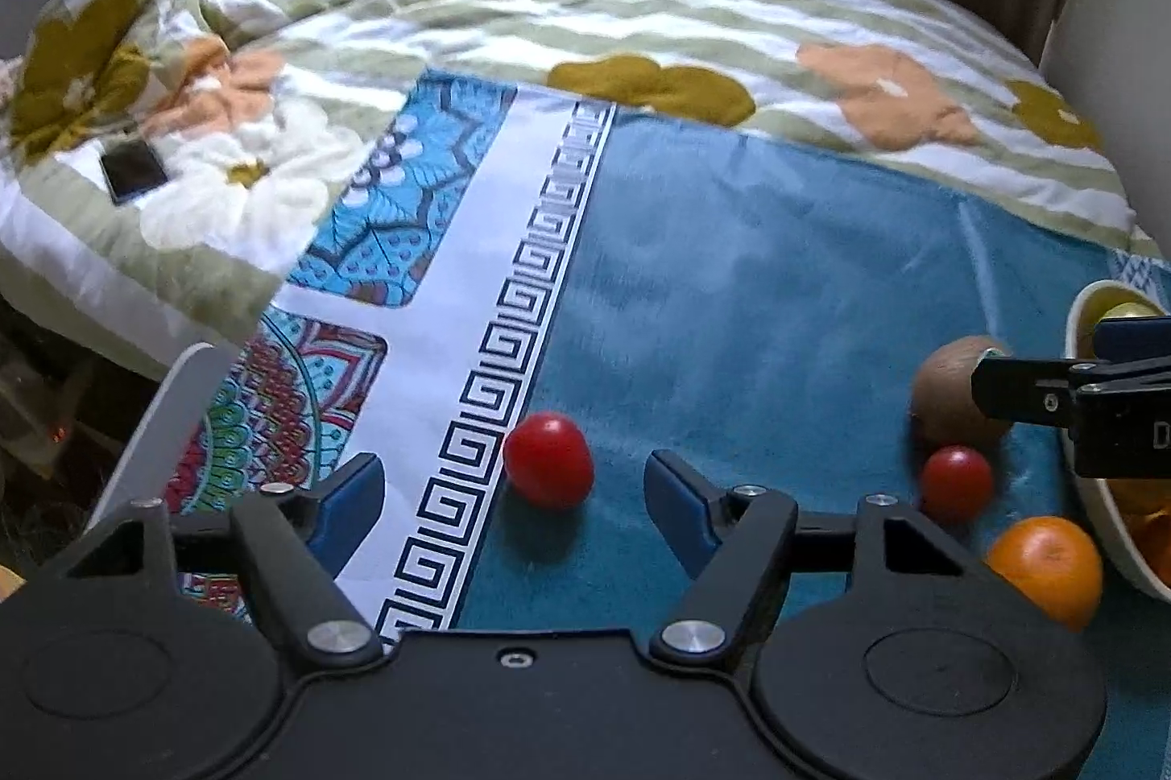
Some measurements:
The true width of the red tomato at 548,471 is 32 mm.
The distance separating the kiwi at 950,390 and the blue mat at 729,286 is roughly 117 mm.
